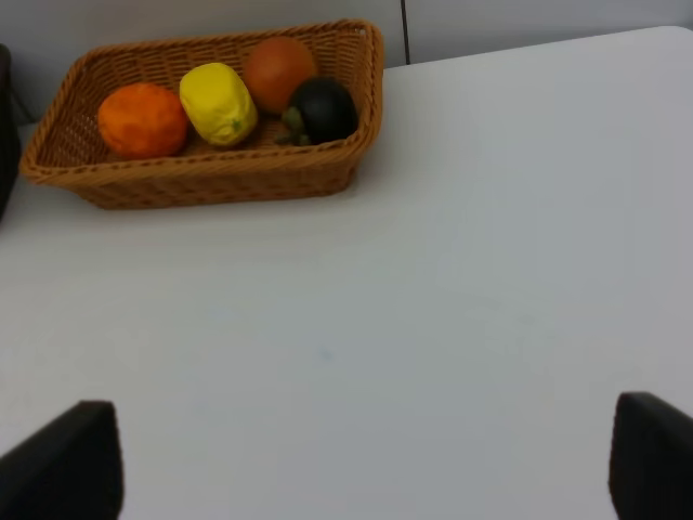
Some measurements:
**The spot at x=57, y=313 is how far from the camera (centimeters)?**
Approx. 50.4 cm

**Give the depth of the spot at x=671, y=356 relative to the camera. Give it in centimeters.**
Approx. 40.1 cm

**Estimate the distance between the camera and the spot at x=213, y=70. Give it in centimeters.**
Approx. 55.8 cm

**Which is closer: the spot at x=167, y=294, the spot at x=40, y=493?**
The spot at x=40, y=493

**Looking at this photo, what's the depth of the spot at x=618, y=198 (centimeters)?**
Approx. 49.2 cm

**please estimate depth for the spot at x=483, y=133
Give it in centimeters.**
Approx. 56.5 cm

